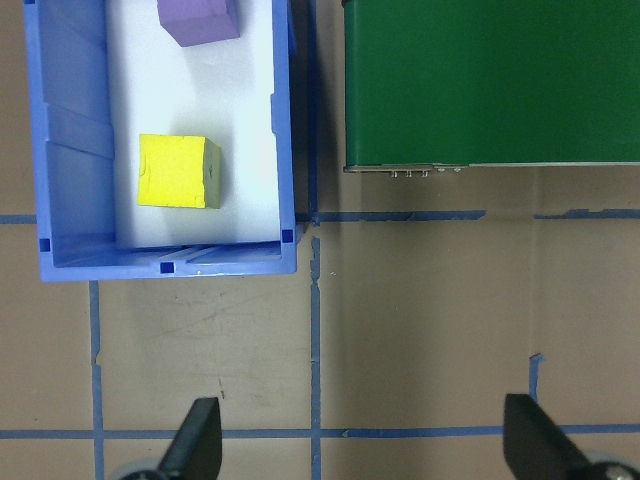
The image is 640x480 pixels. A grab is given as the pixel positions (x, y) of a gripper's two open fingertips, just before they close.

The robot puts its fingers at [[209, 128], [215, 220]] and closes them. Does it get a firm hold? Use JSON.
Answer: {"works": true}

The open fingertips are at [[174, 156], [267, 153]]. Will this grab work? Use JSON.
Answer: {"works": false, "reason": "finger_hits_object"}

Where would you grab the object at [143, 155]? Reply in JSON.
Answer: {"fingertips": [[136, 175], [228, 170]]}

